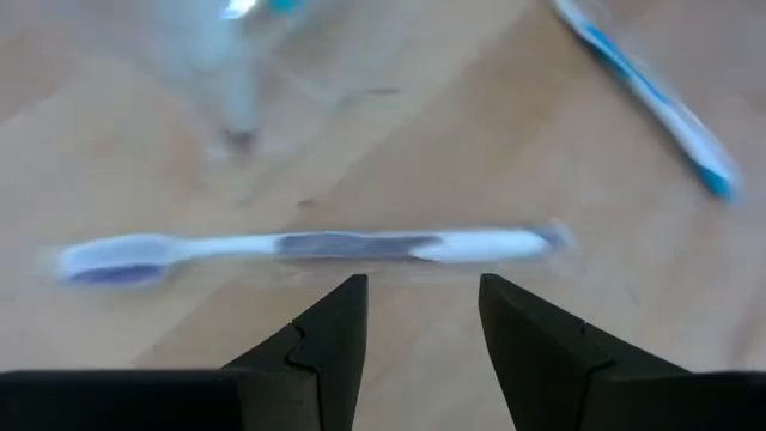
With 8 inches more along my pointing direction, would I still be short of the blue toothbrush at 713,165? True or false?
false
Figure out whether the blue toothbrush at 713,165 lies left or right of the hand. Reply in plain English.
In this image, the blue toothbrush at 713,165 sits on the gripper's right.
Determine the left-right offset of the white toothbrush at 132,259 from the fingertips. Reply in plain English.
The side-to-side move that centers the gripper on the white toothbrush at 132,259 is 3.7 inches left.
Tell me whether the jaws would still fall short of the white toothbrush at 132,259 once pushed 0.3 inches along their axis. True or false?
true
